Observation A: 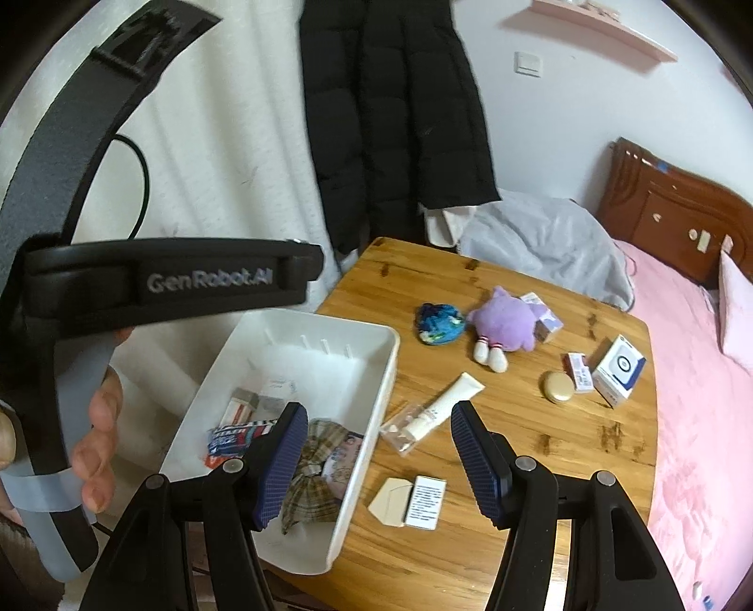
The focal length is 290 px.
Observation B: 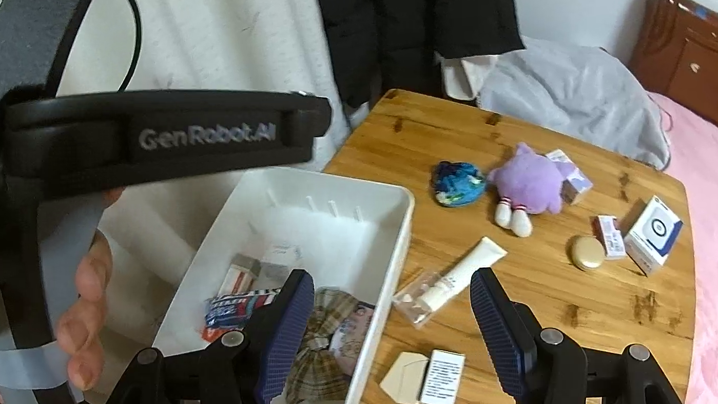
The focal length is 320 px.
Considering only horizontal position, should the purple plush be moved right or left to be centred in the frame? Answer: left
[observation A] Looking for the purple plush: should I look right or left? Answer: right
